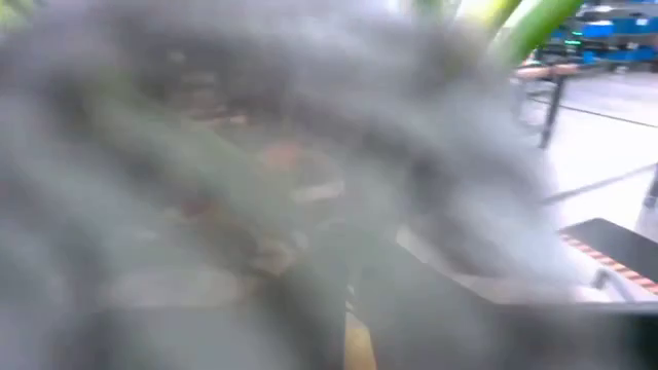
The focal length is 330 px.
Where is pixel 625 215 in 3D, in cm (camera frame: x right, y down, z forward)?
(212.4, 24.0, 235.6)

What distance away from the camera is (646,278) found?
179.8cm

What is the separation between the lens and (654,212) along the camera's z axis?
2.375 meters

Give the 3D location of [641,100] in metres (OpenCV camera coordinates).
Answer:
(4.272, -1.107, 4.511)

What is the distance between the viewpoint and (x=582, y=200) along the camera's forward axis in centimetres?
253.1

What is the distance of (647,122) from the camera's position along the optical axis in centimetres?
379.8

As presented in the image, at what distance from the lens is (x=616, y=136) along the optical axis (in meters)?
3.558

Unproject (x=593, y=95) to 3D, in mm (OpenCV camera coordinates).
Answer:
(3843, -1248, 4771)

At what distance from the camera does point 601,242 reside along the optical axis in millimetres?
2050

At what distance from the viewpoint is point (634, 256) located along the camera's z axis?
6.369ft

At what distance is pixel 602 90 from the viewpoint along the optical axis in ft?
16.172

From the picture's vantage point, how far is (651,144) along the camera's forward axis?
336.6 cm
